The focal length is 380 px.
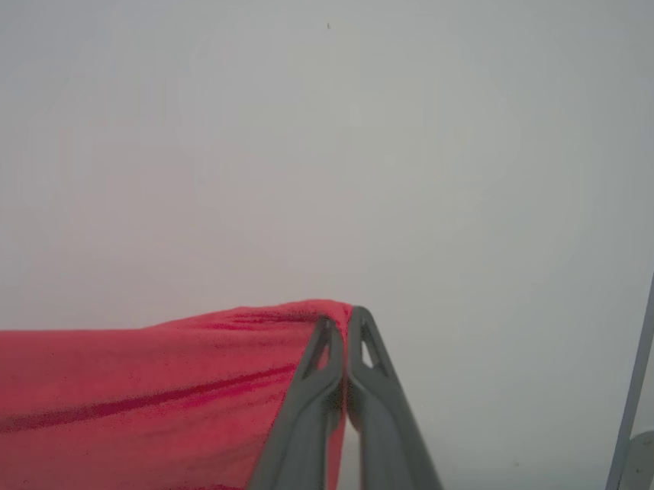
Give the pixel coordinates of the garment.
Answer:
(39, 414)

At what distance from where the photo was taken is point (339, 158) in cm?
36.6

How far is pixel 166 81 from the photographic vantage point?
15.33 inches

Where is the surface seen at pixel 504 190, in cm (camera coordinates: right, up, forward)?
(13.9, 4.3, 29.3)

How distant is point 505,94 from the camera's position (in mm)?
334

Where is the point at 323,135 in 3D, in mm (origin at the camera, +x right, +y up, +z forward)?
(-3, 107, 370)

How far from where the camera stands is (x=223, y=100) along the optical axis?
0.38m

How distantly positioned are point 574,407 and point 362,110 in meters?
0.36

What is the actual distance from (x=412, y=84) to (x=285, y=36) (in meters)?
0.13

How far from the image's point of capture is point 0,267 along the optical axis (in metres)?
0.41

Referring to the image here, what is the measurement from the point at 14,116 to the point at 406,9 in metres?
0.42

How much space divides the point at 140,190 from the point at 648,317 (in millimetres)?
514

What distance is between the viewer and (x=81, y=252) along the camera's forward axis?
405 mm

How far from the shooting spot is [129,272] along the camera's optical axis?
15.93 inches

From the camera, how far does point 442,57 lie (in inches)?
13.76
